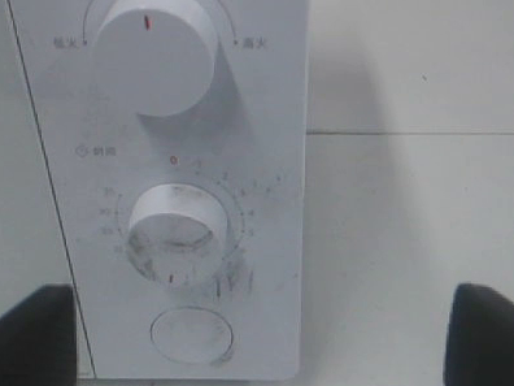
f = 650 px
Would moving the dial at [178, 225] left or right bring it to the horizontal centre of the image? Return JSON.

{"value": "right"}

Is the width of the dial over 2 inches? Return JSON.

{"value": false}

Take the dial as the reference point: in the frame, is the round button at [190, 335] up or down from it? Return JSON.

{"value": "down"}

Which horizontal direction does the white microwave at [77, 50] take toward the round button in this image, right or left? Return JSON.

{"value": "right"}

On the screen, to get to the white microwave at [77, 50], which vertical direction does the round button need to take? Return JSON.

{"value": "up"}

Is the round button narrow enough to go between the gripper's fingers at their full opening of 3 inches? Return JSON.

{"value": true}

